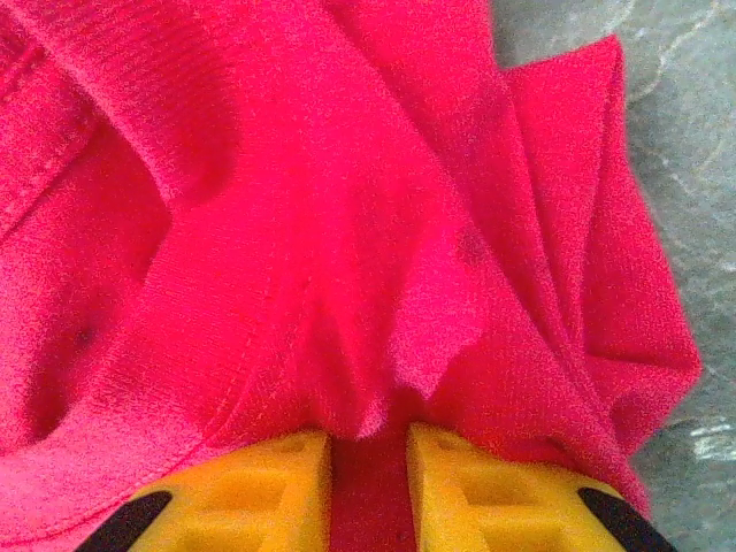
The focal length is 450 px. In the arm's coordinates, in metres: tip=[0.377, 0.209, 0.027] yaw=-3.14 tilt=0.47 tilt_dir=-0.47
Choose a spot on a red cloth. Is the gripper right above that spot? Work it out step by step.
Red cloth: at (345, 230)
Going straight down, the gripper lands at: (374, 441)
Gap right in the image ~ -0.003 m
Gap up in the image ~ 0.045 m
Image right, in the arm's axes = (cos(yaw), sin(yaw)) = (cos(-3.14), sin(-3.14)) = (-1.000, -0.002)
Image up, in the arm's axes = (-sin(yaw), cos(yaw)) = (0.002, -1.000)
Move = gap right * image right + gap up * image up = -0.003 * (-1.000, -0.002) + 0.045 * (0.002, -1.000) = (0.003, -0.045) m
Target = tip + move = (0.377, 0.209) + (0.003, -0.045) = (0.380, 0.164) m
Distance to move = sqrt(0.003**2 + (-0.045)**2) = 0.045 m
Lined up (within 0.02 m)? 0.045 >= 0.02, so no
